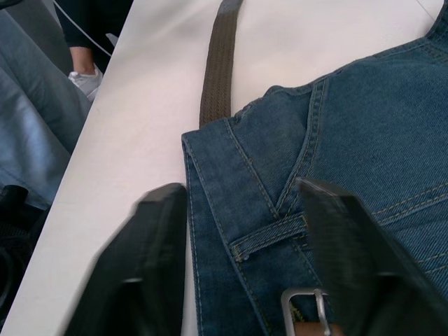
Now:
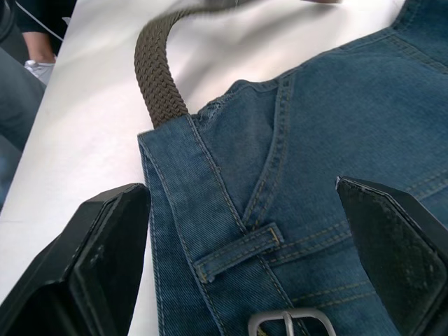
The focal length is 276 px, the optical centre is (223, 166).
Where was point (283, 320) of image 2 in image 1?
[314, 296]
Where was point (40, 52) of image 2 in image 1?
[83, 65]
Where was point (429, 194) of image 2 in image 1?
out of view
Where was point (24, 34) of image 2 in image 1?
[70, 49]
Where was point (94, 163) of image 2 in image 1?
[139, 154]
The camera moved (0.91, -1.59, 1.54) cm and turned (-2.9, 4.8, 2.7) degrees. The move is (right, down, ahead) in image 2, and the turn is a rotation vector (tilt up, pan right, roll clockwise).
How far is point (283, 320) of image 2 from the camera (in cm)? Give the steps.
In image 1: (314, 296)
Lens distortion: small
With the camera's turn undone = (314, 296) rotated by (2.9, -4.8, -2.7) degrees = (293, 273)
Shift in y = 273 - 320 = -47 px
Pixels from centre = 273 - 166 = 107 px
Depth = (focal length * move down - pixels from centre * move ahead) / shift = (276 * (-1.59) - 107 * 1.54) / (-47) = (-438.84 - 164.78) / (-47) = -603.62 / (-47) = 12.8 cm
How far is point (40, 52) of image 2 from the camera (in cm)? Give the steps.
In image 1: (83, 65)
Lens distortion: small
With the camera's turn undone = (83, 65) rotated by (2.9, -4.8, -2.7) degrees = (44, 51)
Shift in x = 44 - 40 = 4 px, too small to triangulate
Estimated depth: about 92.5 cm
